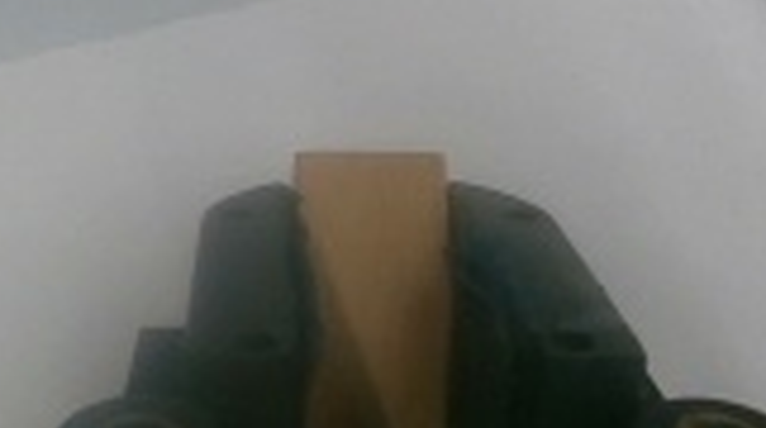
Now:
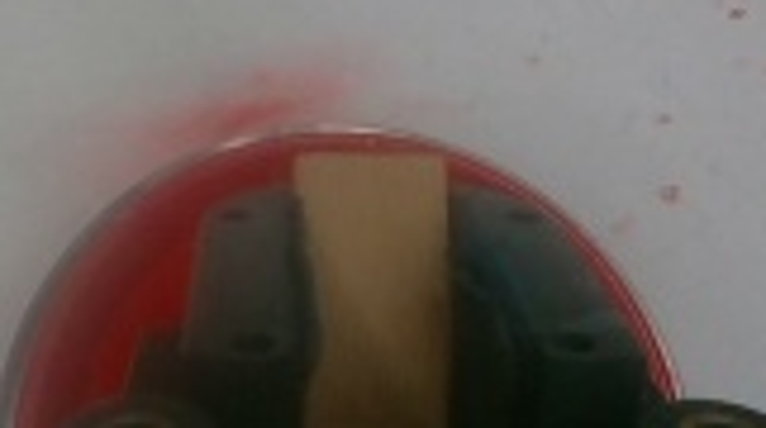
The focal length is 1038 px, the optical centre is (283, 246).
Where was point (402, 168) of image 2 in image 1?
moved
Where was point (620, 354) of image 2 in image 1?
on the gripper
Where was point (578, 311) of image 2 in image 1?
on the gripper
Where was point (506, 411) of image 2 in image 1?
on the gripper
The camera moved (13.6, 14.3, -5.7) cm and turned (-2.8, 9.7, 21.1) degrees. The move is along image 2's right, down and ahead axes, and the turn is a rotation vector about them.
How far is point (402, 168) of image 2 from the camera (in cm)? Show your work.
Match in image 1: it moved, so can't triangulate
Estimated depth ~ 10.3 cm
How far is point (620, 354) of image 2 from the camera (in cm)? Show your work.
Match in image 1: it moves with the camera, so can't triangulate
Estimated depth ~ 7.7 cm
